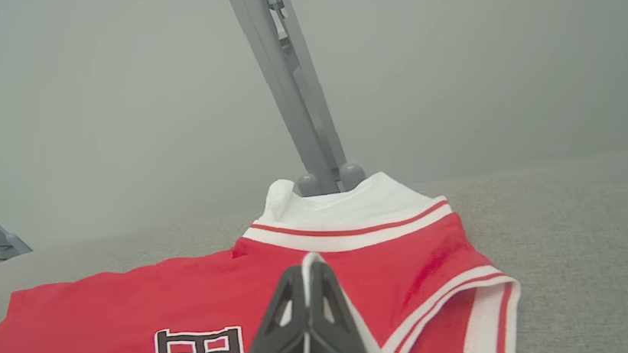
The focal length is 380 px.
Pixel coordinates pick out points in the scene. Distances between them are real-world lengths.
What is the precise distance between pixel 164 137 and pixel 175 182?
0.102m

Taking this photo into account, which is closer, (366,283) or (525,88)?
(366,283)

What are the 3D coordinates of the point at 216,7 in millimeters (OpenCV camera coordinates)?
(-130, -222, 536)

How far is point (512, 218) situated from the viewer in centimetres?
23.2

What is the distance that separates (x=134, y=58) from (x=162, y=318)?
1.610 feet

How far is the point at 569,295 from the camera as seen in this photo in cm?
17.1

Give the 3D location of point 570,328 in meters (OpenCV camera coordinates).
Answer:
(0.112, 0.066, 0.157)

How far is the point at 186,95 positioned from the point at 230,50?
11.5cm

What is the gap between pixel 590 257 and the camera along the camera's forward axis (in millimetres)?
187

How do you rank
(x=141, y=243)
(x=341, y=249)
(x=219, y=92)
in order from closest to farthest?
(x=341, y=249) → (x=141, y=243) → (x=219, y=92)

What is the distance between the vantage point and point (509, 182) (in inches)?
10.55

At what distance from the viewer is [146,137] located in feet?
2.281

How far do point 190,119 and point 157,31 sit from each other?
13.5cm

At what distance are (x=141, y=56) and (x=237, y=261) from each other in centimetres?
46.0

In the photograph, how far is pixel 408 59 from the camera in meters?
0.515

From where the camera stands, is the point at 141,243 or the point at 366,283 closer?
the point at 366,283

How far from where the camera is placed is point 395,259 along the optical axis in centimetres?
21.9

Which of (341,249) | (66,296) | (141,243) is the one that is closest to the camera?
(341,249)

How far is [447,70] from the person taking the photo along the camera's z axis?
50.7cm

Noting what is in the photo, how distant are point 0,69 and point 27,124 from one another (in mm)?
109

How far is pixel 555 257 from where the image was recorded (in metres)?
0.194

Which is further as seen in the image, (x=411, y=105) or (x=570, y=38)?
(x=411, y=105)

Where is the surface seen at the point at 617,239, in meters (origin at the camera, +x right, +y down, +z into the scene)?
(0.156, 0.032, 0.191)
